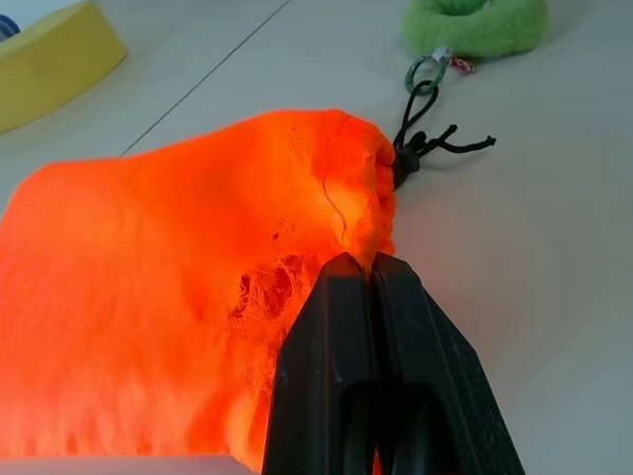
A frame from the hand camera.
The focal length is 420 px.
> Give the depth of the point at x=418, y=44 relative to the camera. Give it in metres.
0.215
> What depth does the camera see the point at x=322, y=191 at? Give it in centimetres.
11.1
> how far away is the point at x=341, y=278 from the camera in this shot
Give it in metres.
0.079
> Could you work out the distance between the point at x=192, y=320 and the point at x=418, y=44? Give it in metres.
0.179
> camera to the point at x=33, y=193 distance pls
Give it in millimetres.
182
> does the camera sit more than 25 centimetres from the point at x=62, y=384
No
